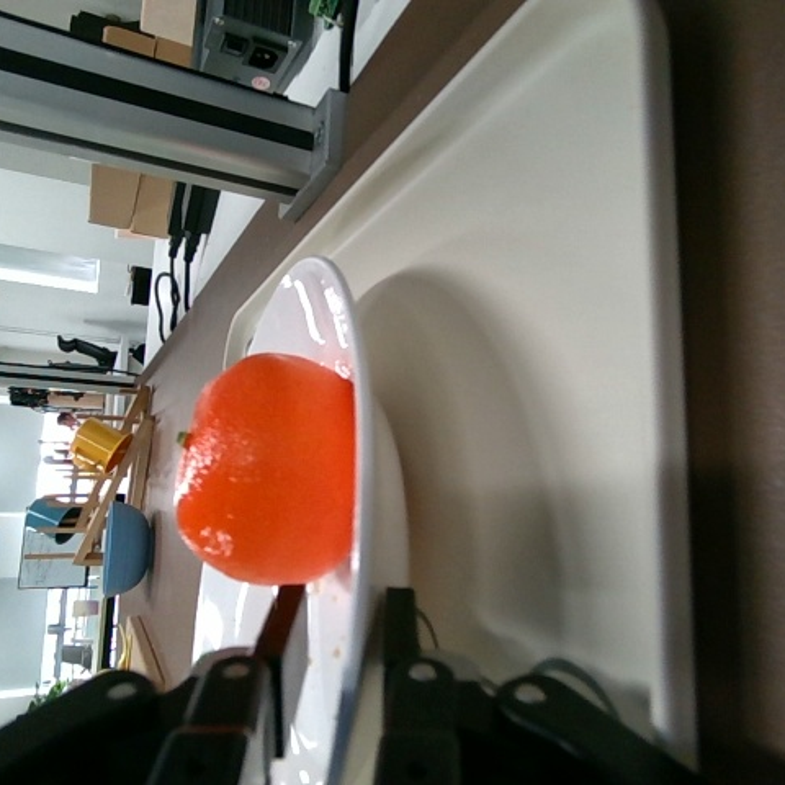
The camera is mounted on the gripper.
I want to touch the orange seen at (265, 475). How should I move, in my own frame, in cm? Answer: Left by 2.1 cm; up by 4.0 cm; back by 0.2 cm
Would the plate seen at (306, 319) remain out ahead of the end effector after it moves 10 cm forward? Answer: No
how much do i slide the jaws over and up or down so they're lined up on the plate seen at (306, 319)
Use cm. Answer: Left by 1.8 cm; up by 7.9 cm
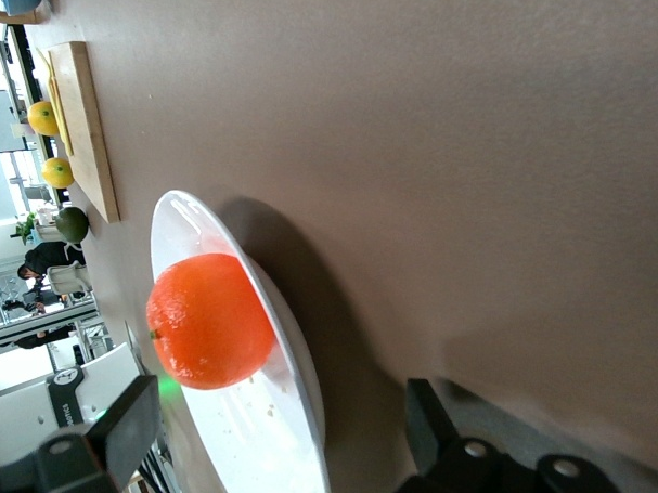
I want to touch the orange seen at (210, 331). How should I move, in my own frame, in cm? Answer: Left by 3.8 cm; up by 0.9 cm; forward by 3.9 cm
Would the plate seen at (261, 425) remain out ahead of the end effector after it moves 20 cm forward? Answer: No
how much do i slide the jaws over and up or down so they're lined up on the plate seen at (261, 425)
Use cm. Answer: Left by 2.4 cm; down by 8.4 cm
